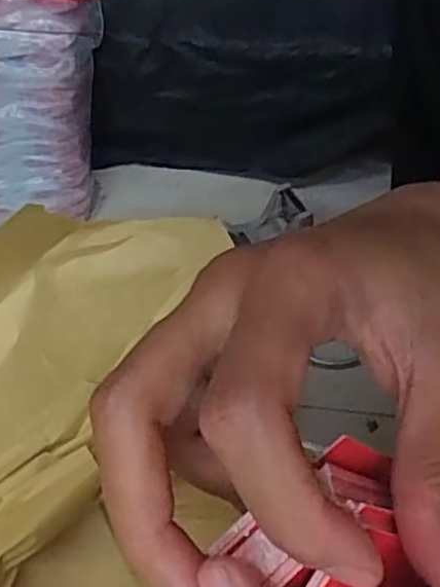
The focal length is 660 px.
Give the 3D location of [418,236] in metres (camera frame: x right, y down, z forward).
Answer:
(0.051, -0.015, 0.174)

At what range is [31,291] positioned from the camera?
437mm

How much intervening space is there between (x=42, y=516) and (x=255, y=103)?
0.432 meters

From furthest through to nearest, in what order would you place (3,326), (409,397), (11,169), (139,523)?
1. (11,169)
2. (3,326)
3. (409,397)
4. (139,523)

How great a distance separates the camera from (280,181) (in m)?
0.730

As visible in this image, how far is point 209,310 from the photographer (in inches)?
6.00

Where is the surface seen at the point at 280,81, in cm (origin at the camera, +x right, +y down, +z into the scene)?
(5.7, -20.4, 63.6)

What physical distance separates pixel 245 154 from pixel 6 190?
247 millimetres

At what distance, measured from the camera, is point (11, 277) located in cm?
43.4

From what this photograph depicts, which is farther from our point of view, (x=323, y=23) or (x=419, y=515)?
(x=323, y=23)

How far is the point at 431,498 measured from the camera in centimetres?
13.9

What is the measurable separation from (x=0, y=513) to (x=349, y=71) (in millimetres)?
486

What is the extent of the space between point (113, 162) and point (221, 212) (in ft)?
0.439

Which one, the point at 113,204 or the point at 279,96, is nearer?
the point at 279,96

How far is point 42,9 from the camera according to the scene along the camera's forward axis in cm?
53.7

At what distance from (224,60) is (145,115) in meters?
0.103

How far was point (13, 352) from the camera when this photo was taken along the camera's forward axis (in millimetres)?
438

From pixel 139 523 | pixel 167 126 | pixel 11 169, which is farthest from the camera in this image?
pixel 167 126

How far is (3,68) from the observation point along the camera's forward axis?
22.04 inches

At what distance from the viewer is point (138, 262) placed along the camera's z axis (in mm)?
463

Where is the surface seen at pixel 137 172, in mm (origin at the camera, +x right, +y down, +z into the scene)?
(-93, -137, 737)

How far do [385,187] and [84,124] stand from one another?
0.341 meters

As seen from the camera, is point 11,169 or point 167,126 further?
point 167,126
